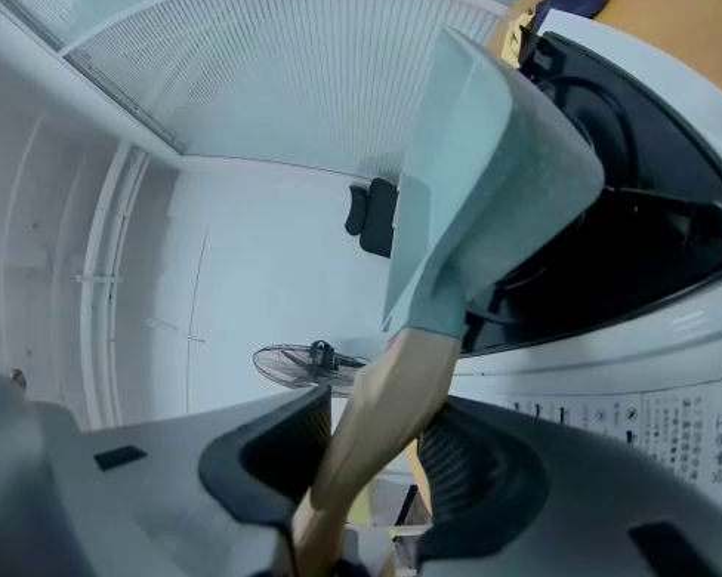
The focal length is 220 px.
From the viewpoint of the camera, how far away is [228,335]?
153.3 cm

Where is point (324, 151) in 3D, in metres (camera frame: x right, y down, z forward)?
(-0.210, -0.754, 1.104)

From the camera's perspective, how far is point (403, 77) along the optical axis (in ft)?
1.73

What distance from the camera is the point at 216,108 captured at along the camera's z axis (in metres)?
0.78

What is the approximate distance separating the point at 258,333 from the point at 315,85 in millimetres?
1506

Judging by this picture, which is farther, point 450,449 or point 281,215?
point 281,215

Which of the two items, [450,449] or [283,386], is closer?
[450,449]

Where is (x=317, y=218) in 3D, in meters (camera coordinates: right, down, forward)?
(-0.310, -0.489, 1.507)

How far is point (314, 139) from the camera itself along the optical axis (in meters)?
1.00

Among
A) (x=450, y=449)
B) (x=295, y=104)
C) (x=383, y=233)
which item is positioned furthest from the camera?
(x=383, y=233)

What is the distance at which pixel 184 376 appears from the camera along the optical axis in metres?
1.51

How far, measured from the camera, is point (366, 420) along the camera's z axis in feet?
0.24

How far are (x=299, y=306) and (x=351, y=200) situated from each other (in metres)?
0.81

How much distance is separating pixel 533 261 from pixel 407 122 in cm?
90.9

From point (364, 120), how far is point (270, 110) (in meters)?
0.43

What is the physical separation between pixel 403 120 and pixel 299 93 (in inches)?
16.74

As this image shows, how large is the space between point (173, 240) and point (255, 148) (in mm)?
1061

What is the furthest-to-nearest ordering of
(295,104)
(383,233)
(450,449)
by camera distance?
(383,233) > (295,104) > (450,449)

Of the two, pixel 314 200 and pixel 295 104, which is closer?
pixel 295 104

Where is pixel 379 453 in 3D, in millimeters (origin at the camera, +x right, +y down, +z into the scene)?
(6, 61, 72)

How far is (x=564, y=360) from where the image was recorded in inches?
3.05

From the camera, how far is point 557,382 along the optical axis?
0.08 metres

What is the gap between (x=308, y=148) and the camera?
1092 millimetres
